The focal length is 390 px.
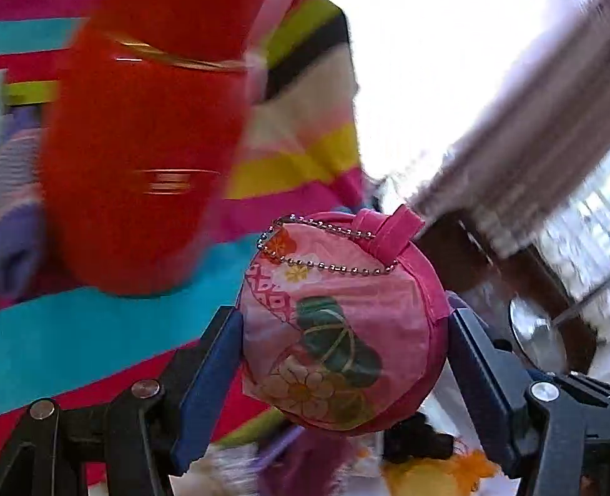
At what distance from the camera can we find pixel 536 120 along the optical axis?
1.31 meters

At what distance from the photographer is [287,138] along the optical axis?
1.446ft

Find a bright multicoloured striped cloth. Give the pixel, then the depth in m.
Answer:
(68, 340), 0.211 m

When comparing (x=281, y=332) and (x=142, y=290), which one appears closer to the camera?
(x=281, y=332)

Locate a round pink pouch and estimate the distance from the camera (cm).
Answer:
(339,322), 10.6 cm

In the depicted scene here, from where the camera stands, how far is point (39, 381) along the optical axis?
0.18 meters

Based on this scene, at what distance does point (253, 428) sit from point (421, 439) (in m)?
0.20

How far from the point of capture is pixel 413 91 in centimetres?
113.0

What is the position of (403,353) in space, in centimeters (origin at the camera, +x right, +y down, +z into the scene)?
(2.7, 3.0, 10.4)

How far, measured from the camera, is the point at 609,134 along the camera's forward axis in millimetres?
1175

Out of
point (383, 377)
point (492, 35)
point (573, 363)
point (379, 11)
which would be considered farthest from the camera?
point (573, 363)

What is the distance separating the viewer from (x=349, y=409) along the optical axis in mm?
107

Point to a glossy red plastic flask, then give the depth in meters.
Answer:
(152, 99), 0.152 meters

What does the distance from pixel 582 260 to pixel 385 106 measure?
4.726 feet

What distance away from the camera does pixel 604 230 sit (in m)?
1.54

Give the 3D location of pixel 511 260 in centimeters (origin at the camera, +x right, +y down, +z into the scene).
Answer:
(112.5, 8.8, 190.4)

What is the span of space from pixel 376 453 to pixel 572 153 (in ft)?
5.19

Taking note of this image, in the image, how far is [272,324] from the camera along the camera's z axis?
0.11 m

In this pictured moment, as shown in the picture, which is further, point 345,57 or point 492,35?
point 492,35

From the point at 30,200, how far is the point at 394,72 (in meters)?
1.06
